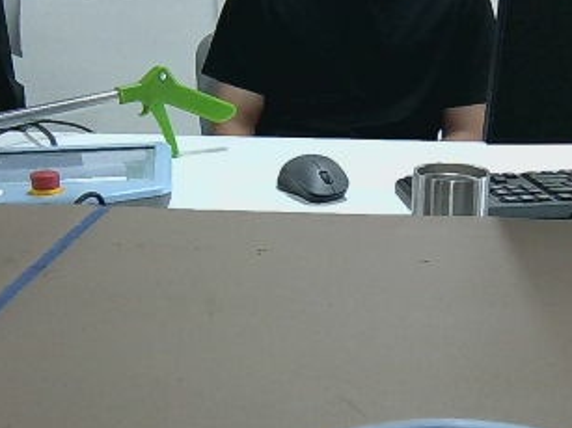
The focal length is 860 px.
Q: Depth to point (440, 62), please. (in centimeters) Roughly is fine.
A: 147
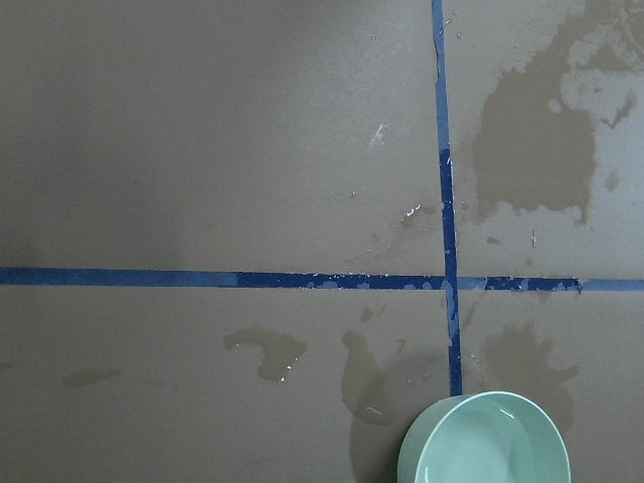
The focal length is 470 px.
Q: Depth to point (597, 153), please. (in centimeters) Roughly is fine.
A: 42
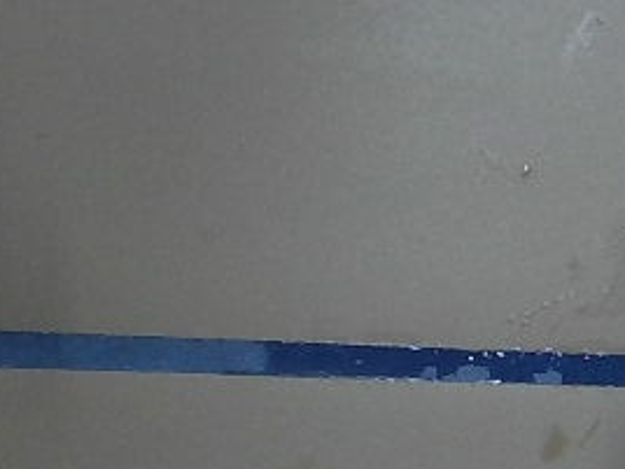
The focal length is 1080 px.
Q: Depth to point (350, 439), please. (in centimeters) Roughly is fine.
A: 31
